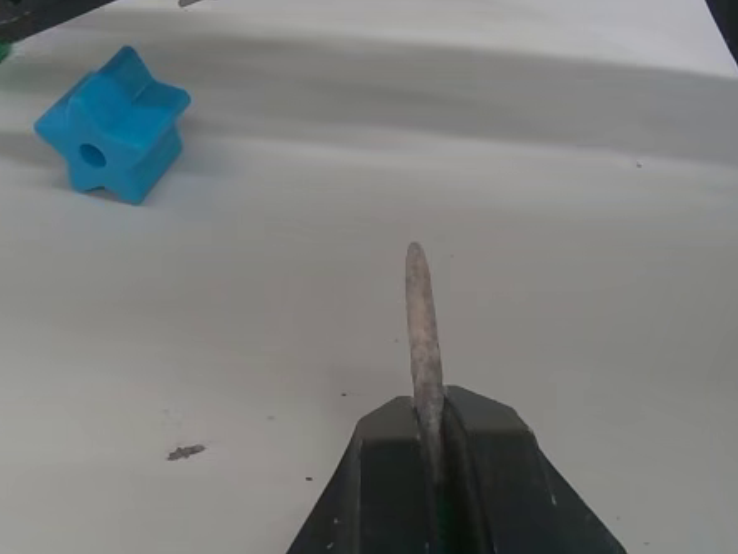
**Question:** Quick one: depth of the small bright-blue plastic block located at (113,130)? Reply in plain English.
**Answer:** It's about 168 mm away.

**Question:** how wide the small bright-blue plastic block located at (113,130) is? Reply in plain English.
**Answer:** It measures about 32 mm.

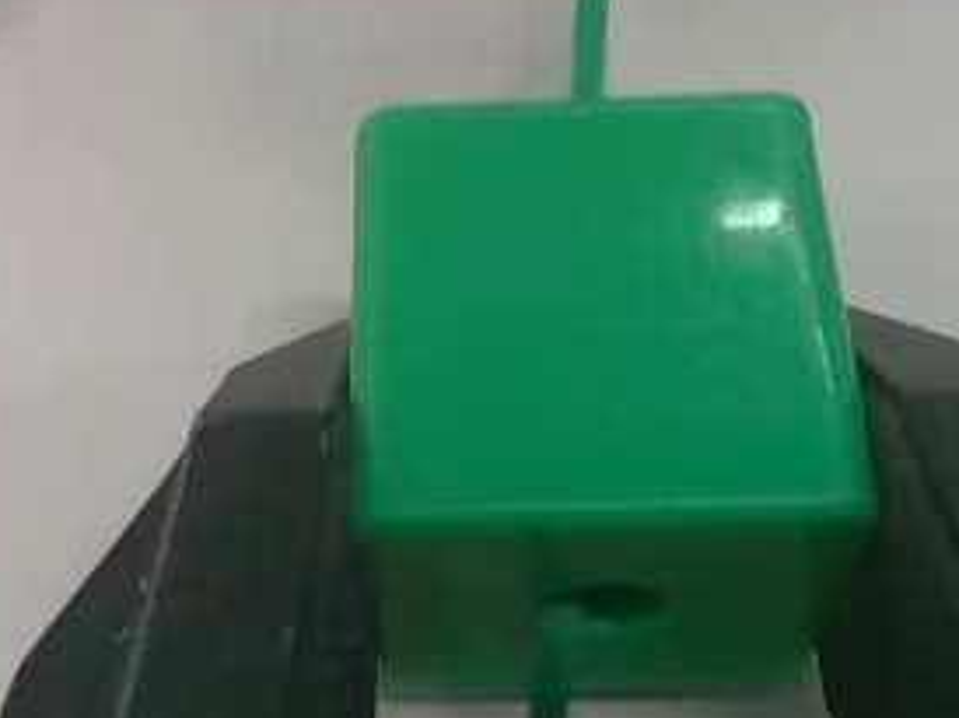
**Question:** Quick one: depth of the green block located at (603,359)? Reply in plain English.
**Answer:** It's about 77 mm away.

**Question:** how wide the green block located at (603,359) is? Reply in plain English.
**Answer:** It measures about 28 mm.

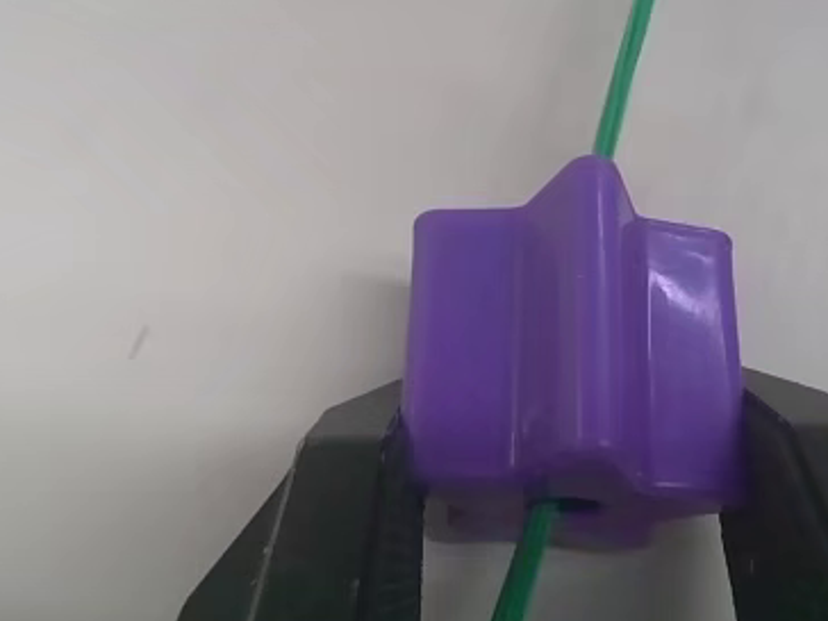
**Question:** Quick one: depth of the purple block located at (569,340)? Reply in plain English.
**Answer:** It's about 79 mm away.

**Question:** how wide the purple block located at (569,340) is? Reply in plain English.
**Answer:** It measures about 32 mm.

